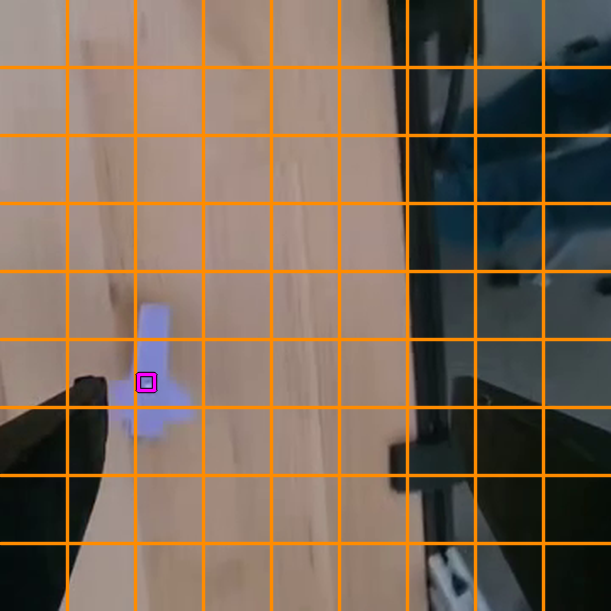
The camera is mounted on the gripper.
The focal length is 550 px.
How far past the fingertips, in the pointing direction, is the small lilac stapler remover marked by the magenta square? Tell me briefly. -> 9.1 centimetres forward.
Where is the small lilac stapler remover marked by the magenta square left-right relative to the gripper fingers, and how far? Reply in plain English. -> Roughly 4.4 centimetres to the left for the small lilac stapler remover marked by the magenta square.
